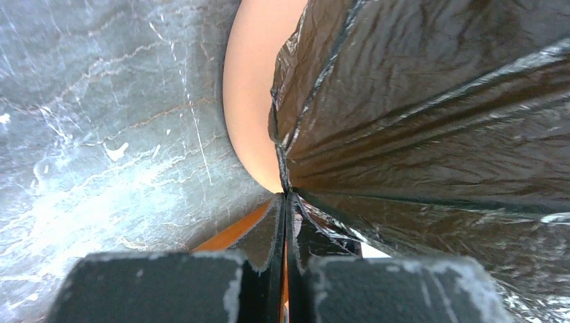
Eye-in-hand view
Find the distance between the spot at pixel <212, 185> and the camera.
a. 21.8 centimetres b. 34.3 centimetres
a
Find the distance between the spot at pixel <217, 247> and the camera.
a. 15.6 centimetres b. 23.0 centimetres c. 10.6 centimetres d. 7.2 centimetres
b
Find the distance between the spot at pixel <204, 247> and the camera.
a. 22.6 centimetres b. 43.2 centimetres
a
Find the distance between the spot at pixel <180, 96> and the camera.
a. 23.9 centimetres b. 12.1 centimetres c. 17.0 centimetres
c
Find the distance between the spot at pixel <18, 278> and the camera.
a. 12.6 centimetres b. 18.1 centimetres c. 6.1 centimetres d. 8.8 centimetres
a
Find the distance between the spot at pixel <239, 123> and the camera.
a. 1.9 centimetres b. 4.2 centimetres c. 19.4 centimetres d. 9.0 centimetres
c
